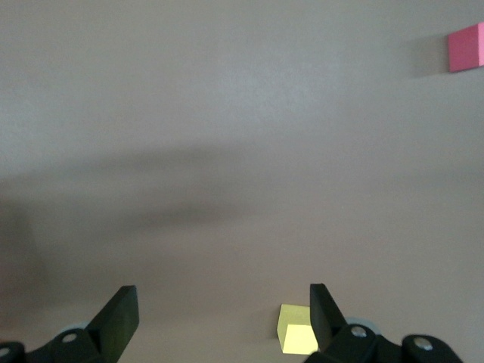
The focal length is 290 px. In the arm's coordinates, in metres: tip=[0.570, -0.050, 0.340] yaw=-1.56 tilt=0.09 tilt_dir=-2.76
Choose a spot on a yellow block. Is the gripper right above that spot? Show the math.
Yellow block: pixel (295, 330)
Going straight down, the gripper lands at: (228, 177)
Error right in the picture ≈ 0.110 m
Error up in the picture ≈ -0.265 m
Picture right, in the arm's axes = (cos(yaw), sin(yaw)) = (cos(-1.56), sin(-1.56)) = (0.011, -1.000)
Picture up, in the arm's axes = (-sin(yaw), cos(yaw)) = (1.000, 0.011)
Move = error right × picture right + error up × picture up = 0.110 × (0.011, -1.000) + (-0.265) × (1.000, 0.011) = (-0.264, -0.113) m
Goal = tip + move = (0.570, -0.050) + (-0.264, -0.113) = (0.306, -0.163) m
Length of the move = √((-0.264)² + (-0.113)²) = 0.287 m
Lined up (within 0.02 m)? 0.287 ≥ 0.02, so no
